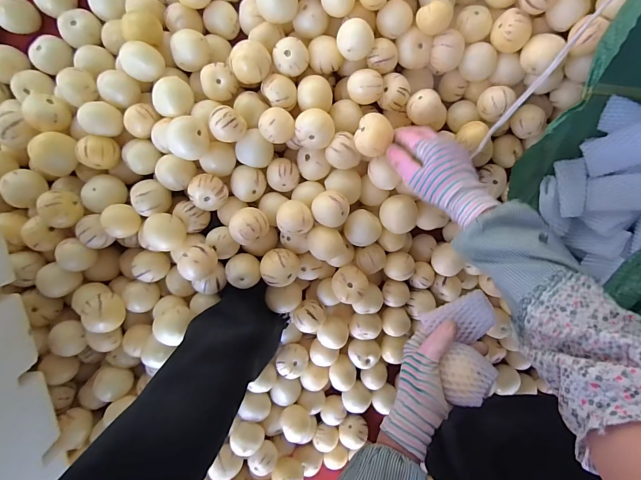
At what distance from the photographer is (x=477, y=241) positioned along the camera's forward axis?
0.371 meters

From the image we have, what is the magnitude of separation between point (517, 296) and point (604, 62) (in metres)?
0.303

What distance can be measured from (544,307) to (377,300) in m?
0.280

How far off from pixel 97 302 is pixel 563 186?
0.671 meters

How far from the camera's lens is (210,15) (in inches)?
20.45

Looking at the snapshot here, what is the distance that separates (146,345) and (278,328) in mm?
181

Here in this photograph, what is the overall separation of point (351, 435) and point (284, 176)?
1.512 ft

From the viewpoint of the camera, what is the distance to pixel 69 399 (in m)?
0.591

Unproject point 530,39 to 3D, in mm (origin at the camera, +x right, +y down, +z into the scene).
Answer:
(283, -271, 457)

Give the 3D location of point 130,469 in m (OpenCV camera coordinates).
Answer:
(-0.152, 0.185, 0.318)

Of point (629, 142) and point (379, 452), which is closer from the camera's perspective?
point (379, 452)

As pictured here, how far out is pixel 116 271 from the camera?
0.584 meters

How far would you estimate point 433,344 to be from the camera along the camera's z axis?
40.3 cm

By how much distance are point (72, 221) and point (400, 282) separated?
48.2 cm

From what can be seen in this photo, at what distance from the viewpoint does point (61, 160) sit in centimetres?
52.4

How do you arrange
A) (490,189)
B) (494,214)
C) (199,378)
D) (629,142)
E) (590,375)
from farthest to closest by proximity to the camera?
(490,189)
(629,142)
(199,378)
(494,214)
(590,375)

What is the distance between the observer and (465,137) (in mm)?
509

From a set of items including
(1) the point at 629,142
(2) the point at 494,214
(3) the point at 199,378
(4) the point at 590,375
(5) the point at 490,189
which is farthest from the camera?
(5) the point at 490,189

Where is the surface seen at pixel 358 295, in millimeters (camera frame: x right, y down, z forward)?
(57, 80, 536)

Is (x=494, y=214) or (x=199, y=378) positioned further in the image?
(x=199, y=378)

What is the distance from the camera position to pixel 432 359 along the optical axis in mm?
397

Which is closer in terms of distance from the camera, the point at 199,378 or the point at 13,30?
the point at 199,378

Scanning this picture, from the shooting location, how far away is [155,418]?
14.10 inches
